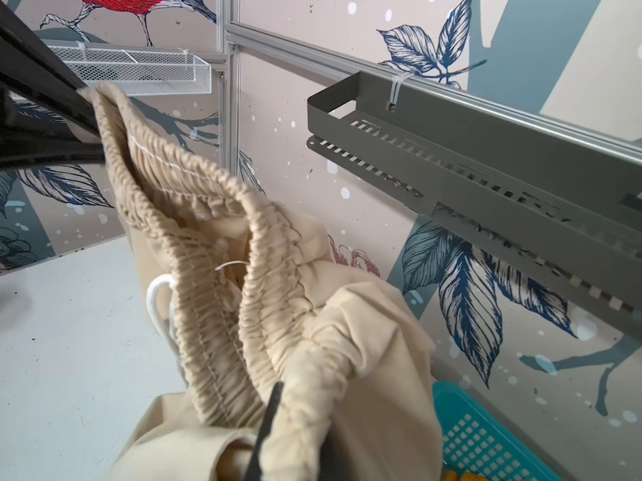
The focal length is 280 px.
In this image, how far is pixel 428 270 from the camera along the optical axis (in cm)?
52.1

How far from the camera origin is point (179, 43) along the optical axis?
22.93 inches

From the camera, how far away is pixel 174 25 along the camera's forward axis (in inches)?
22.01

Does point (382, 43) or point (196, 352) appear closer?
point (196, 352)

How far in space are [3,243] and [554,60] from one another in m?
0.966

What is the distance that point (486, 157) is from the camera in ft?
1.194

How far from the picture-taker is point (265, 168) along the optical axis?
2.427 ft

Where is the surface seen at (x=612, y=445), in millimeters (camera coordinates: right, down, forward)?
(386, 256, 416)

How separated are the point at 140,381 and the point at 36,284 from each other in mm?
306

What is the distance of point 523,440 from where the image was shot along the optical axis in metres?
0.493

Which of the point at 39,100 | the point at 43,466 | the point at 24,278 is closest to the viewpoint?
the point at 39,100

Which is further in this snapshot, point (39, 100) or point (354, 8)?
point (354, 8)

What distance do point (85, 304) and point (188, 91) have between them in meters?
0.440

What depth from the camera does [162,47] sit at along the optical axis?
56.4 centimetres

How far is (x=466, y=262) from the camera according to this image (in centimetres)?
47.3

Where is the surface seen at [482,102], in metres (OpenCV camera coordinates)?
(0.192, -0.156, 0.353)

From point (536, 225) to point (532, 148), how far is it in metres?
0.130

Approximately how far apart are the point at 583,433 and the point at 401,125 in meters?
0.482

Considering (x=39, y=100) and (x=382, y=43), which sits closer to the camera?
(x=39, y=100)

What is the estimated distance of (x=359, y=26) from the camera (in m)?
0.460

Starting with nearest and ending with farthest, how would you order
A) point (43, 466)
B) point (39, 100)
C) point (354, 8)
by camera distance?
point (39, 100), point (43, 466), point (354, 8)

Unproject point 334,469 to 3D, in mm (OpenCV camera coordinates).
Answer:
(2, 46, 62)

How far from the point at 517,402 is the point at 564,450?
0.244 ft
